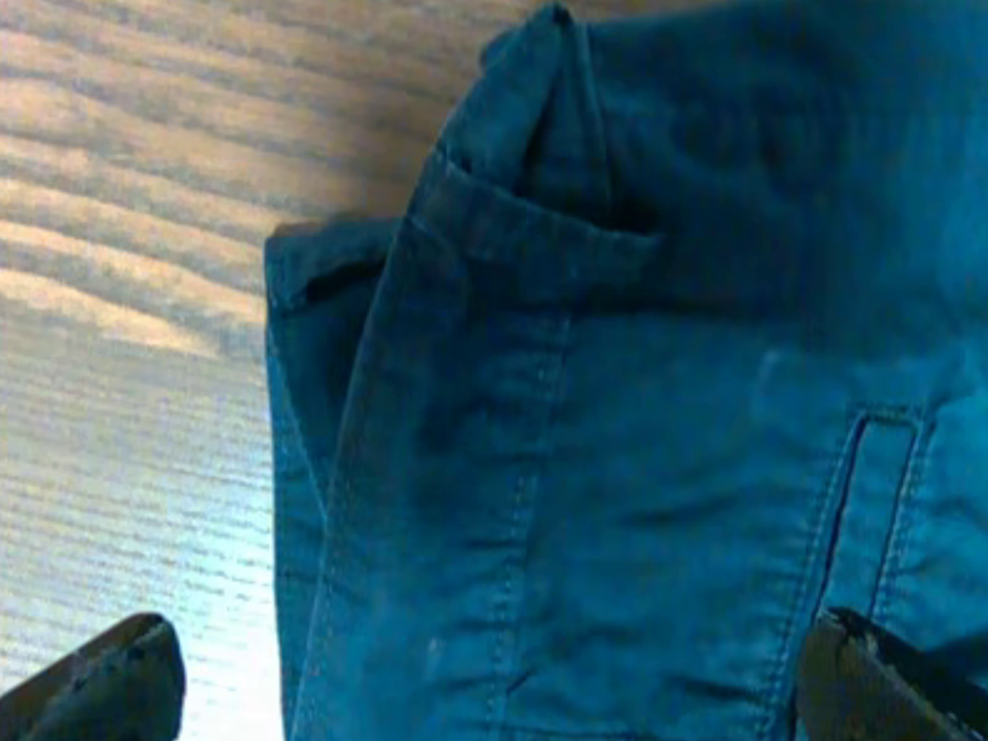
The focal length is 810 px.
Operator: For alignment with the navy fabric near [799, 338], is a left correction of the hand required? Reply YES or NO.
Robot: NO
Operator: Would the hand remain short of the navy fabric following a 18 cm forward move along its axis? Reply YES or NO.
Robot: NO
